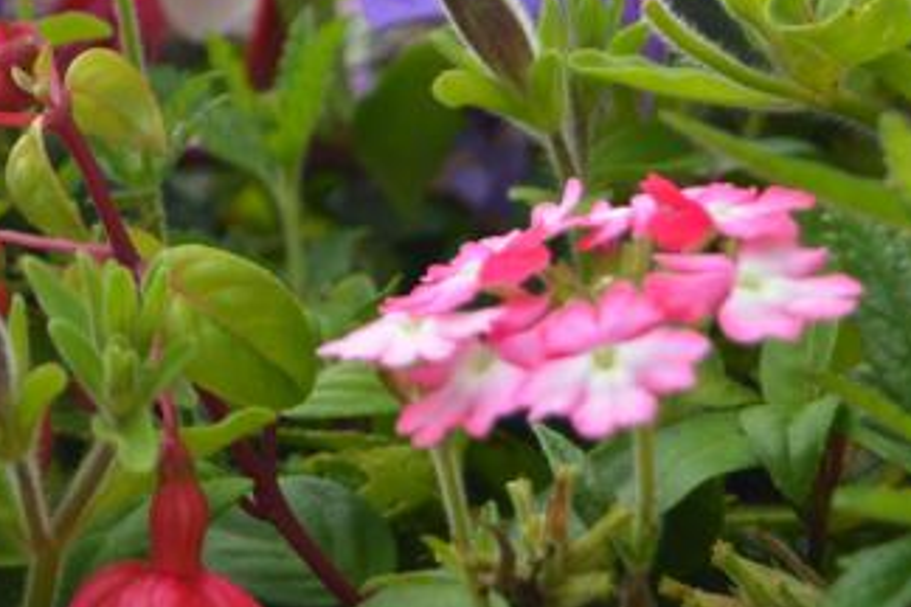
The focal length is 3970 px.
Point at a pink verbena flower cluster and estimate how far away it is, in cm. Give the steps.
Position in the image: (597, 307)
Edge pixels: (321, 352), (822, 251)
Apparent size = √((822 - 321)² + (352 - 251)²) = 511 px
Real size ≈ 5.1 cm
Depth = focal length × real size / apparent size = 3970 × 5.1 / 511 = 39.6 cm
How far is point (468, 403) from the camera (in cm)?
39.8
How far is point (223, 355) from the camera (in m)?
0.45
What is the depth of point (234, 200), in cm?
56.6
